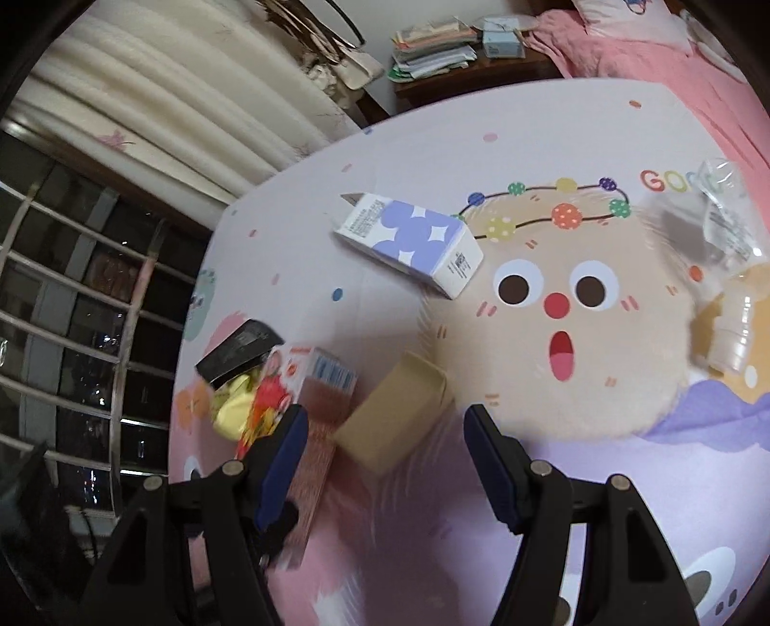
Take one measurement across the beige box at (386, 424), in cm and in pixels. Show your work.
Actual size ≈ 5.7 cm
Endpoints: (352, 461), (440, 369)
Size in pixels = √((440 − 352)² + (461 − 369)²) = 127 px
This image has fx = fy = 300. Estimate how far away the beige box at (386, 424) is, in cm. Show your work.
Depth = focal length × actual size / size in pixels = 300 × 5.7 / 127 = 13.5 cm
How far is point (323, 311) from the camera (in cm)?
22.4
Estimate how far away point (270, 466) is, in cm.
7.4
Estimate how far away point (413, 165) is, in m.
0.22
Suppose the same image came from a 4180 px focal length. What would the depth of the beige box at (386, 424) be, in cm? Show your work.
Depth = focal length × actual size / size in pixels = 4180 × 5.7 / 127 = 187.6 cm
